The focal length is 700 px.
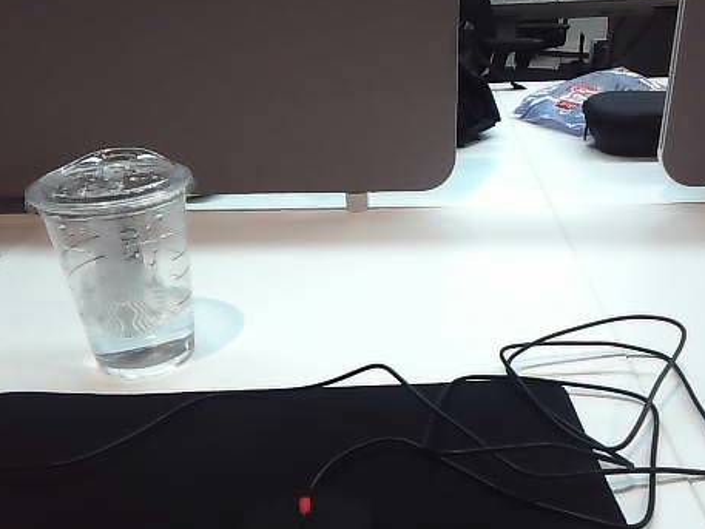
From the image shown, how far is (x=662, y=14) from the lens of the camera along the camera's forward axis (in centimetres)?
370.7

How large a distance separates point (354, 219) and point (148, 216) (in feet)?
1.063

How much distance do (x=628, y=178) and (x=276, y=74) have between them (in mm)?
416

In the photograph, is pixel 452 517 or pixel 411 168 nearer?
pixel 452 517

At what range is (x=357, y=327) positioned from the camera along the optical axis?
19.85 inches

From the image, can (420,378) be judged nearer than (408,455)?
No

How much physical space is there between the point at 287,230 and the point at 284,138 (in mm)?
93

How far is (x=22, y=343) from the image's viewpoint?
508 millimetres

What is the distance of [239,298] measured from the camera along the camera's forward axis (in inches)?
22.03

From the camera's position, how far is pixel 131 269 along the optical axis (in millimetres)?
423

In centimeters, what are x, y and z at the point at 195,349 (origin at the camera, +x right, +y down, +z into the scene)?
(-10.9, 5.9, 48.7)

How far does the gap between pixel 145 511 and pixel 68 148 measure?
0.497 metres

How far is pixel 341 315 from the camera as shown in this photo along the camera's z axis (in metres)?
0.523

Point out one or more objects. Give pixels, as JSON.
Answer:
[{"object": "looped cable", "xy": [614, 394]}]

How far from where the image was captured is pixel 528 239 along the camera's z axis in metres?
0.643

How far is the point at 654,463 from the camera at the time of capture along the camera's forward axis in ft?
1.154

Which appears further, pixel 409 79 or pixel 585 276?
pixel 409 79

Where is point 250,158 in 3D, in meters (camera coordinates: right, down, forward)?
(-0.103, -0.107, 0.721)
